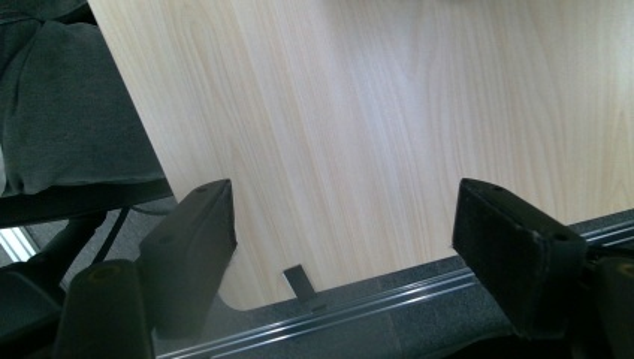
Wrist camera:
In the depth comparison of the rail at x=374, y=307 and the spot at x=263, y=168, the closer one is the spot at x=263, y=168.
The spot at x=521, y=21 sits 0.275 m from the camera.
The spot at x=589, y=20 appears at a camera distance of 0.277 m.
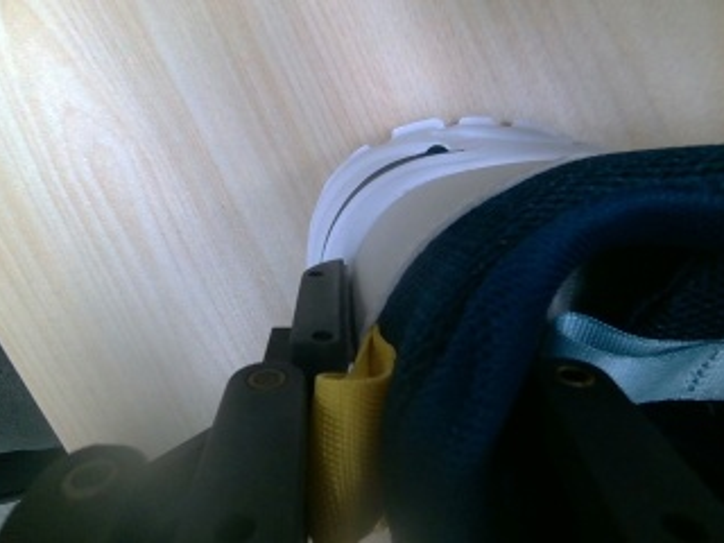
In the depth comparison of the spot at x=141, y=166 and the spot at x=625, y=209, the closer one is the spot at x=625, y=209.
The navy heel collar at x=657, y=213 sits 0.072 m from the camera.
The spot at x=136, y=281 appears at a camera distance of 0.166 m.
